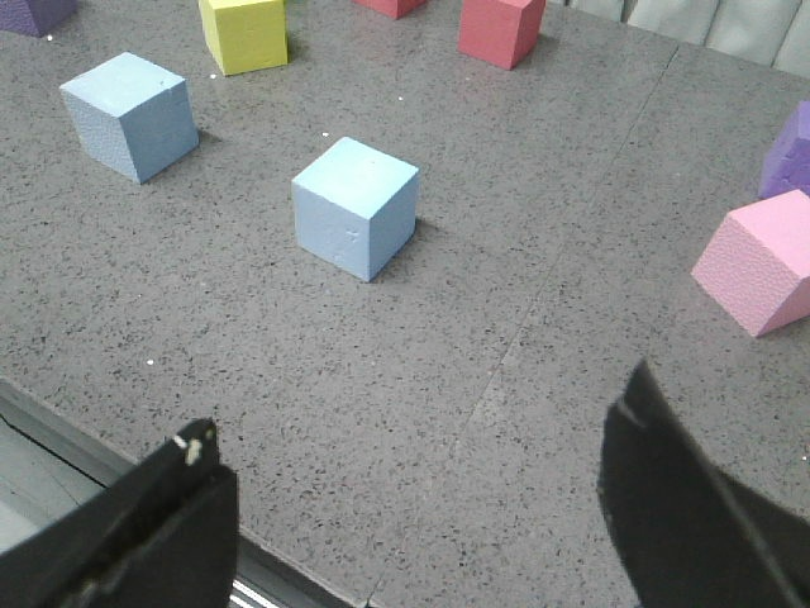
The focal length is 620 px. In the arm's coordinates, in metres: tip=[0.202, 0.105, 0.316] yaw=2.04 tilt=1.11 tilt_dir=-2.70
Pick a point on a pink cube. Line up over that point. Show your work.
Pink cube: pixel (752, 266)
Where the gripper would land: below the image
Offset right in the image ~ 0.219 m
Offset up in the image ~ 0.220 m
Image right, in the arm's axes = (cos(yaw), sin(yaw)) = (cos(2.04), sin(2.04)) = (-0.452, 0.892)
Image up, in the arm's axes = (-sin(yaw), cos(yaw)) = (-0.892, -0.452)
Move = offset right * image right + offset up * image up = 0.219 * (-0.452, 0.892) + 0.220 * (-0.892, -0.452) = (-0.295, 0.096) m
New position = tip + move = (0.202, 0.105) + (-0.295, 0.096) = (-0.093, 0.201) m
Length of the move = sqrt((-0.295)**2 + 0.096**2) = 0.310 m
Lined up before moving (within 0.02 m)? 0.310 >= 0.02, so no
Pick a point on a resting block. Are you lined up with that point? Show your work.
Resting block: pixel (356, 195)
Where the gripper would land: below the image
Offset right in the image ~ -0.027 m
Offset up in the image ~ 0.248 m
Image right, in the arm's axes = (cos(yaw), sin(yaw)) = (cos(2.04), sin(2.04)) = (-0.452, 0.892)
Image up, in the arm's axes = (-sin(yaw), cos(yaw)) = (-0.892, -0.452)
Move = offset right * image right + offset up * image up = -0.027 * (-0.452, 0.892) + 0.248 * (-0.892, -0.452) = (-0.209, -0.136) m
New position = tip + move = (0.202, 0.105) + (-0.209, -0.136) = (-0.007, -0.031) m
Length of the move = sqrt((-0.209)**2 + (-0.136)**2) = 0.249 m
Lined up (within 0.02 m)? 0.249 >= 0.02, so no
